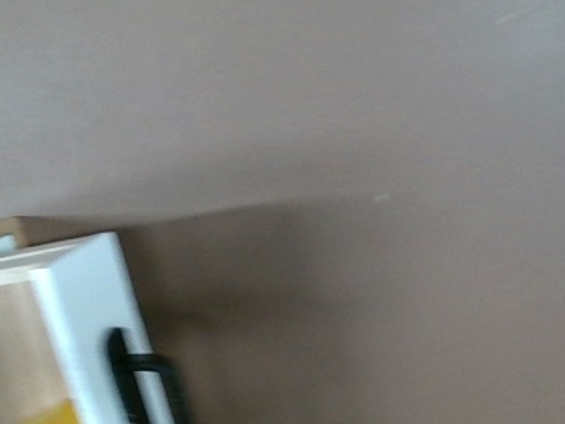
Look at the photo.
* **nearer to lens (point x=325, y=222 / the panel @ x=106, y=351):** the panel @ x=106, y=351
* **camera proximity point x=460, y=208 vs point x=115, y=289:** point x=115, y=289
* **nearer of point x=402, y=243 and point x=145, y=415:** point x=145, y=415
* **distance between the panel @ x=106, y=351 and point x=325, y=222:** 20.0 centimeters
* **point x=440, y=384 depth (from camera):** 48.9 centimeters
